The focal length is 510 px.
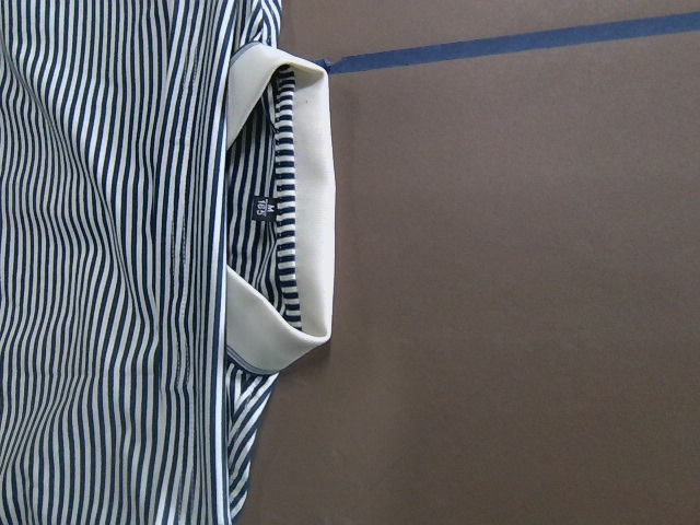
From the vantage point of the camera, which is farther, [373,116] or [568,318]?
[373,116]

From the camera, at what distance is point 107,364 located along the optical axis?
29.1cm

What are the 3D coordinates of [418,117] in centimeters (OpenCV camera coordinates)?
(3.7, -8.0, 28.3)

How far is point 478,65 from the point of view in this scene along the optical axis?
0.28m

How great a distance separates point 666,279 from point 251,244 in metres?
0.21

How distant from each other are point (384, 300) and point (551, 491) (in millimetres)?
124

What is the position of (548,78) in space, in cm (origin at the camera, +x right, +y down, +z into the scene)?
(10.6, -9.8, 27.1)

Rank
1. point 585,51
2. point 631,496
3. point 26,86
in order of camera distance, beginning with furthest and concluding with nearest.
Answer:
point 26,86 → point 585,51 → point 631,496

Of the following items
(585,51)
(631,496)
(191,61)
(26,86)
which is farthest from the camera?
(26,86)

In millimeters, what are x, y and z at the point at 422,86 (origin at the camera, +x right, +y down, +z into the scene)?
(40, -98, 285)

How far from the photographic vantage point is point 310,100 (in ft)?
0.94

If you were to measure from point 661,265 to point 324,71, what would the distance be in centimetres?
20.3

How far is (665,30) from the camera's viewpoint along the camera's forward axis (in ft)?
0.86

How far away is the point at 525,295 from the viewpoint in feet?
0.85

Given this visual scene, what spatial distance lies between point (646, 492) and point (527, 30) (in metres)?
0.24

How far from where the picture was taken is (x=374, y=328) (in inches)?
10.75

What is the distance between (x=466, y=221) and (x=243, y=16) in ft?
0.60

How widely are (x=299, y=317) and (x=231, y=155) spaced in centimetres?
10.4

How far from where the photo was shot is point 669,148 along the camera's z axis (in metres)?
0.25

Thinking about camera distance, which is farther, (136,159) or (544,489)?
(136,159)

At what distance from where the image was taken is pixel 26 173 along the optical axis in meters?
0.33

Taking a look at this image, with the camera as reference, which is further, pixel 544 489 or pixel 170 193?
pixel 170 193

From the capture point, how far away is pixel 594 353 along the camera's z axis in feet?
0.81
